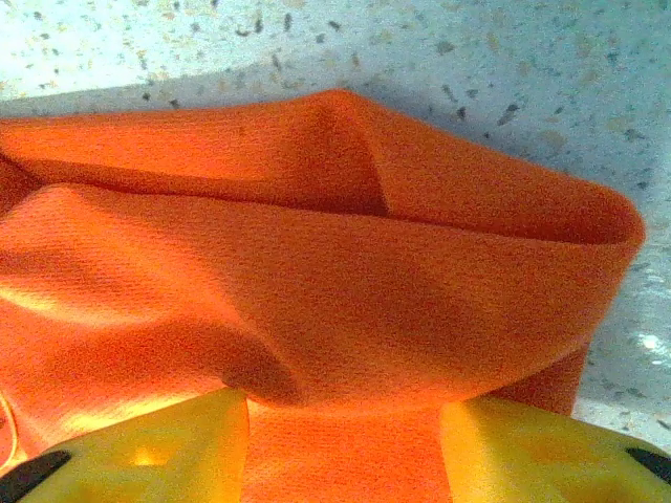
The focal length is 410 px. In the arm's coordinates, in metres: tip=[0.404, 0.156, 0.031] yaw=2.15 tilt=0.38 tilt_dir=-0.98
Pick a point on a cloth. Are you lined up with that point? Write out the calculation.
Cloth: at (320, 254)
Spot straight below the gripper: (343, 408)
Offset right in the image ~ -0.005 m
Offset up in the image ~ 0.038 m
Image right, in the arm's axes = (cos(yaw), sin(yaw)) = (cos(2.15), sin(2.15)) = (-0.547, 0.837)
Image up, in the arm's axes = (-sin(yaw), cos(yaw)) = (-0.837, -0.547)
Move = offset right * image right + offset up * image up = -0.005 * (-0.547, 0.837) + 0.038 * (-0.837, -0.547) = (-0.029, -0.025) m
Target = tip + move = (0.404, 0.156) + (-0.029, -0.025) = (0.375, 0.131) m
Length of the move = sqrt((-0.029)**2 + (-0.025)**2) = 0.038 m
Lined up (within 0.02 m)? 0.038 >= 0.02, so no
